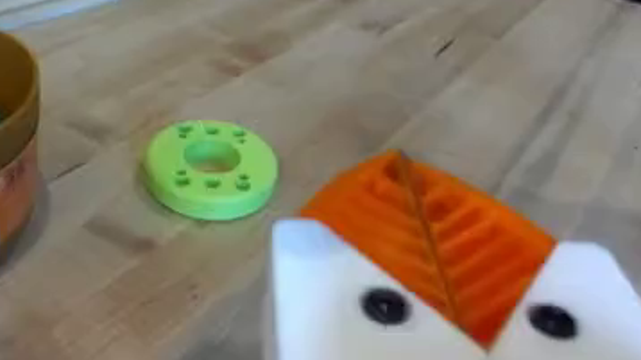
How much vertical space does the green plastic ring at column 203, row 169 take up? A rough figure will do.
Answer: 2cm
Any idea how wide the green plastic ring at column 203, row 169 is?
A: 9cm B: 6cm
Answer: A
